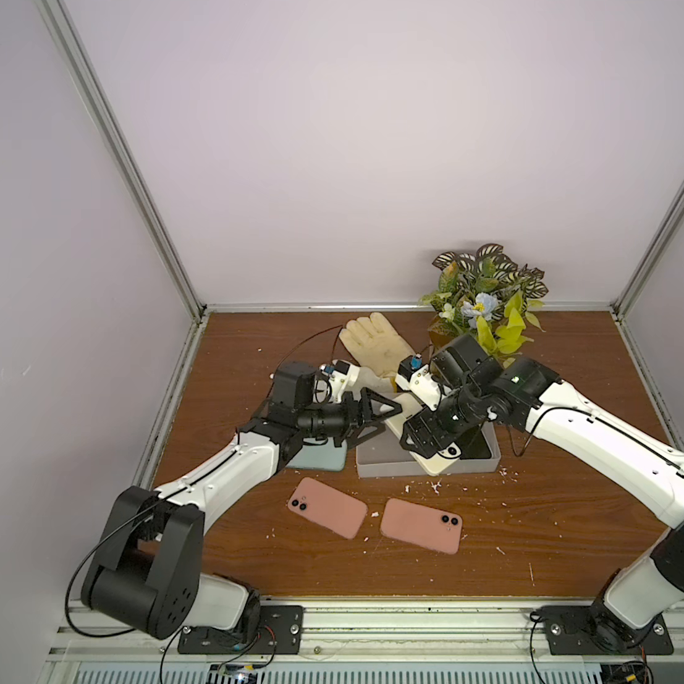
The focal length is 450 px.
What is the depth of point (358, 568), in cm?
82.2
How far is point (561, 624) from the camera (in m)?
0.750
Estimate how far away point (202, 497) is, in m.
0.485
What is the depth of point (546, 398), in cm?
52.6
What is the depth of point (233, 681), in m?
0.739
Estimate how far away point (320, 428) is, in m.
0.733
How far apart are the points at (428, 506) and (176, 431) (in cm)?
58.5
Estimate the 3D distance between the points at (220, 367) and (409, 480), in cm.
54.9
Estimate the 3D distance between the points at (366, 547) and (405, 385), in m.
0.349
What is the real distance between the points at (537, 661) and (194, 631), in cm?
56.8
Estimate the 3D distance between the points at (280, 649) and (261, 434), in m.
0.383
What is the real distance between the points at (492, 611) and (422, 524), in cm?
18.5
